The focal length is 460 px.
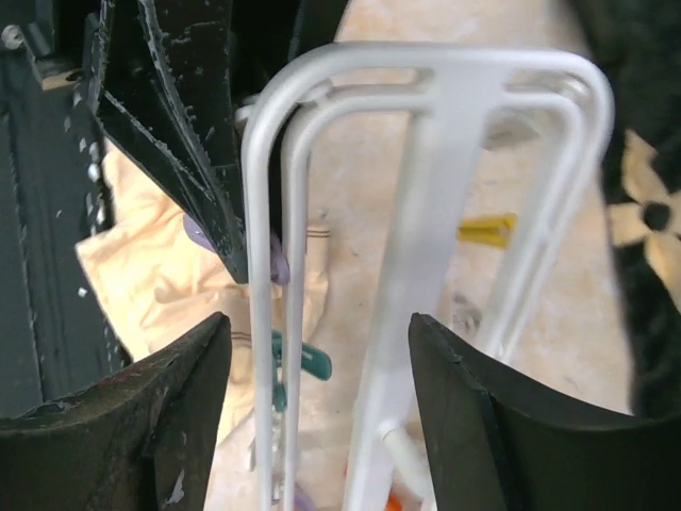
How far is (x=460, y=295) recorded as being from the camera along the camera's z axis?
15.36 inches

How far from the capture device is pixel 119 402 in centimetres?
7.7

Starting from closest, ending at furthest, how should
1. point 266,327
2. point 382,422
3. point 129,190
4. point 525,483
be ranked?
point 525,483 < point 266,327 < point 382,422 < point 129,190

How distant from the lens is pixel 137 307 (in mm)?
353

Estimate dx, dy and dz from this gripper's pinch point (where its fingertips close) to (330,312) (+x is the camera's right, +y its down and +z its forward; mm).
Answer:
(-3, 25, 229)

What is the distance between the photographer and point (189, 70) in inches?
4.29

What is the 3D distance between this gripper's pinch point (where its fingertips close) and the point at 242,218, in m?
0.043

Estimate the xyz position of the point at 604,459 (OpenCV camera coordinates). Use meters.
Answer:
(0.028, 0.022, 0.049)

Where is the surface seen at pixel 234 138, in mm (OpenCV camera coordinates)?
(-30, -33, 131)

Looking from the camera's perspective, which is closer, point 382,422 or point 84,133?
point 382,422

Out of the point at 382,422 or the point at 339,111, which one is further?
the point at 382,422

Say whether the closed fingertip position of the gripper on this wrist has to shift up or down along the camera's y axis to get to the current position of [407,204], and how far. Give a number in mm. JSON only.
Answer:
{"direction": "up", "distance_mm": 39}

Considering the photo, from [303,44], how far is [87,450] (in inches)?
4.39

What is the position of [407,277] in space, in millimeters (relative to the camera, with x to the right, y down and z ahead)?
(26, 8, 178)

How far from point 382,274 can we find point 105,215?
0.898ft

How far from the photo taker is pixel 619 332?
0.404 m

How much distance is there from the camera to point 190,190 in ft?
0.506

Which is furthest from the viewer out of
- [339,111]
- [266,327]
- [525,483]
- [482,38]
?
[482,38]

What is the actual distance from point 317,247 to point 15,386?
0.256m

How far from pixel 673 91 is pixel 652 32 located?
0.041 m

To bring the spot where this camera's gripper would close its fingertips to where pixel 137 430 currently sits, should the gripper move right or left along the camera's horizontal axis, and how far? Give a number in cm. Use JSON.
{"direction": "left", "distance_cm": 2.8}

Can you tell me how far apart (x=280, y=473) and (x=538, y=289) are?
0.145 m

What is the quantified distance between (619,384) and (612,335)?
0.044 meters

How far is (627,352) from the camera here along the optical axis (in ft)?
1.325

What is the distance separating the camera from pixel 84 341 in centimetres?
35.6

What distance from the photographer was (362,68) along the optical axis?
13.1 centimetres

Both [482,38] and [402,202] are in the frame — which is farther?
[482,38]
